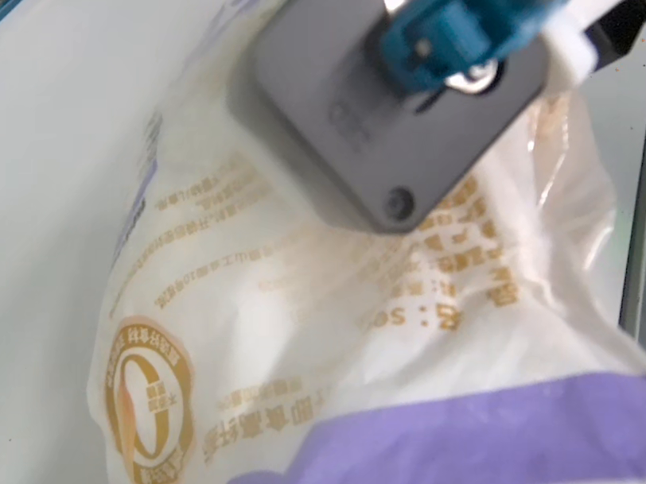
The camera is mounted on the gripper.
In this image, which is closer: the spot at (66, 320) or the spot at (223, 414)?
The spot at (223, 414).
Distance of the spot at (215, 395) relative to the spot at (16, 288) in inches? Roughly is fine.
Best guess: 8in.
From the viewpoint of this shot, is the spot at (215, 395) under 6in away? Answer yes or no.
yes
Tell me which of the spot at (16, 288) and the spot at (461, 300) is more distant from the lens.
The spot at (16, 288) is the farther one.
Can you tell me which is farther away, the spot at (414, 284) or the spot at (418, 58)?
I'd go with the spot at (414, 284).
